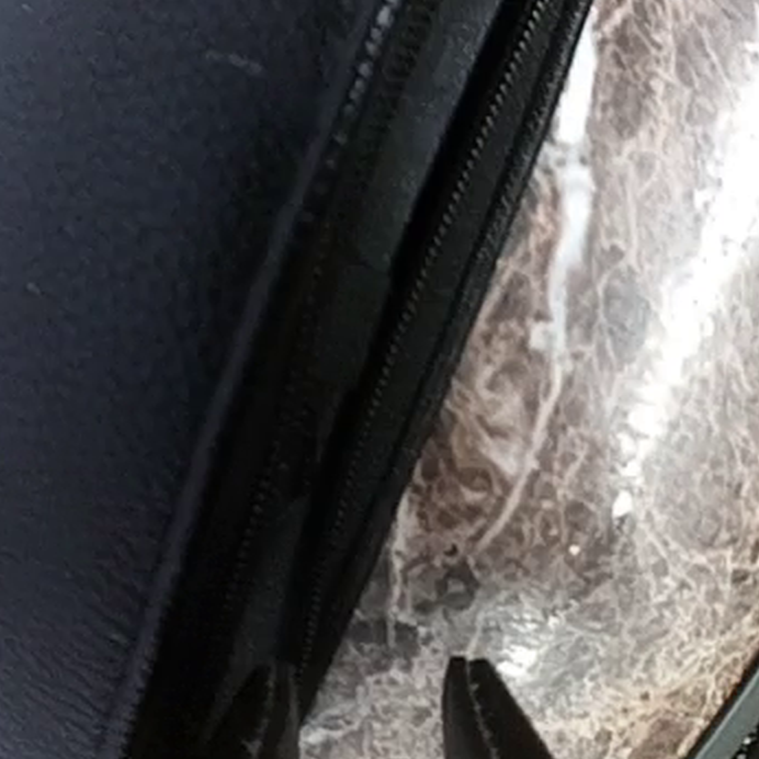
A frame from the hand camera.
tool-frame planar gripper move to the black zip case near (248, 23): left by 15 mm, then up by 82 mm
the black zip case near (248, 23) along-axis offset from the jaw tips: 25 mm
